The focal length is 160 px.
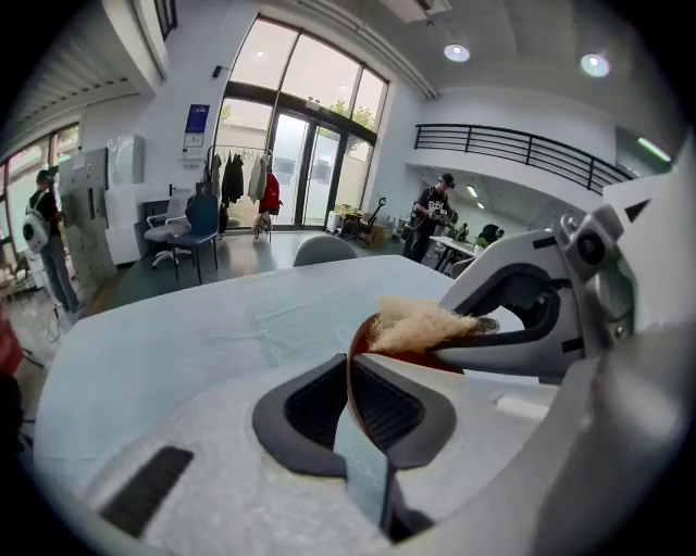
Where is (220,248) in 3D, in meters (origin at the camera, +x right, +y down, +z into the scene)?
(-1.968, -0.380, 2.134)

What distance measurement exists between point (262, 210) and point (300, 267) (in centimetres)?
267.8

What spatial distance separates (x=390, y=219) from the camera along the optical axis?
14.803ft

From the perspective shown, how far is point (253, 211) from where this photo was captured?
9.027 feet

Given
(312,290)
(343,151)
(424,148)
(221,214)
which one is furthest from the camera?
(424,148)

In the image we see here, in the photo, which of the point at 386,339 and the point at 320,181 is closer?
the point at 386,339

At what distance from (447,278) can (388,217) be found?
423.8cm

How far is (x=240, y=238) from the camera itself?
262.2cm

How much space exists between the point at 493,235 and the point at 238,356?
290.6cm

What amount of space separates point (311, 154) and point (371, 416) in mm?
3977

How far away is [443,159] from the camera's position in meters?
3.476

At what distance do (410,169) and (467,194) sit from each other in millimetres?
1829

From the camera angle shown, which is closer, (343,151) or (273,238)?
(273,238)

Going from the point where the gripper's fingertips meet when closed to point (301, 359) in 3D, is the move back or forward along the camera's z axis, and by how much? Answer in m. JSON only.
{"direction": "forward", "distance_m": 0.117}

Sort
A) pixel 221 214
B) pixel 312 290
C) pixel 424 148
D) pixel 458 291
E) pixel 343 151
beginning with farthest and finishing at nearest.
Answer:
pixel 424 148 → pixel 343 151 → pixel 221 214 → pixel 312 290 → pixel 458 291

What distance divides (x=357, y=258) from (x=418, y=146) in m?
5.281

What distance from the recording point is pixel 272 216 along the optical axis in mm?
3040

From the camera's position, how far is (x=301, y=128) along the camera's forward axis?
8.606 ft

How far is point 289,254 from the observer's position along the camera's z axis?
2463 millimetres

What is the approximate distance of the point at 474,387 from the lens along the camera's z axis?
0.046 metres

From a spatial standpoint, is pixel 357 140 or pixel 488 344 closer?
pixel 488 344

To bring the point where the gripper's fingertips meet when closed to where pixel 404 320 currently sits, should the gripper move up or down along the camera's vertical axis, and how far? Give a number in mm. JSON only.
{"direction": "up", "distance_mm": 21}

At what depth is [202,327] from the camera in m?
0.222

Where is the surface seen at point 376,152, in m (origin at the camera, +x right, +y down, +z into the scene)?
(0.715, -3.051, 3.580)

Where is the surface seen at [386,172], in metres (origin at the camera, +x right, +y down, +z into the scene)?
(0.993, -2.637, 3.839)

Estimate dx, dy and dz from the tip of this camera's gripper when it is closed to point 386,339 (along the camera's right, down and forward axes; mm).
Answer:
(20, -4, 4)

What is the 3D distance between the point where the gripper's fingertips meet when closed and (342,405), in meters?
0.041
